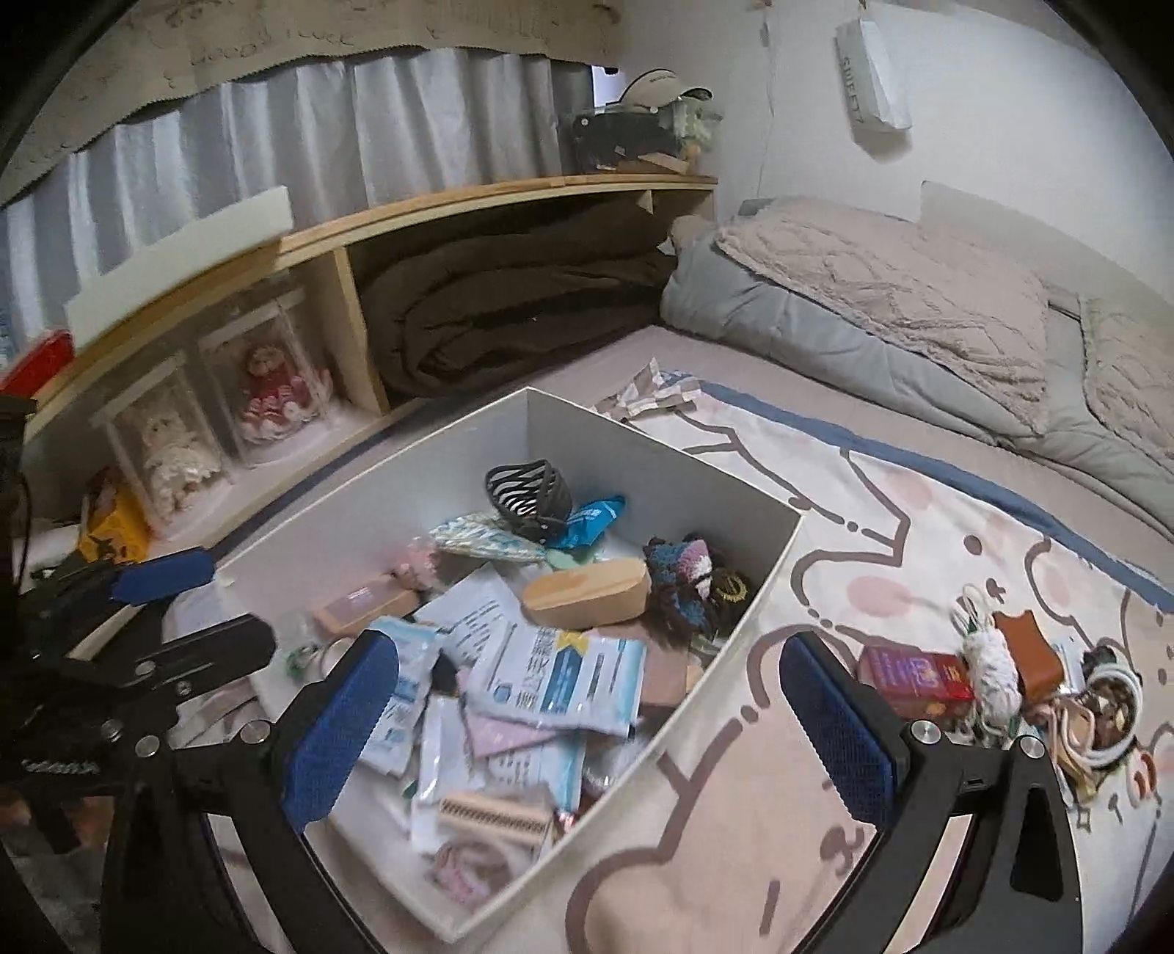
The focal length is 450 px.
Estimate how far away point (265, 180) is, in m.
0.477
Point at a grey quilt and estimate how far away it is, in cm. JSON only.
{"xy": [918, 309], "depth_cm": 57.3}
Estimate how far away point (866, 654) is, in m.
0.274
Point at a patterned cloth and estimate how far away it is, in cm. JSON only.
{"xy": [918, 514], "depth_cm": 38.8}
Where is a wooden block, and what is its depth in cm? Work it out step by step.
Location: (588, 591)
Opposite edges: (522, 609), (650, 584)
Apparent size = sqrt((650 - 522)**2 + (609 - 584)**2) = 130 px
Physical size ~ 8.6 cm
Distance = focal length * physical size / apparent size = 450 * 8.6 / 130 = 29.8 cm
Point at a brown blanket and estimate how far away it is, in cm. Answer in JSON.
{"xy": [514, 309], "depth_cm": 57.2}
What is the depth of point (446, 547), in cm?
32.2
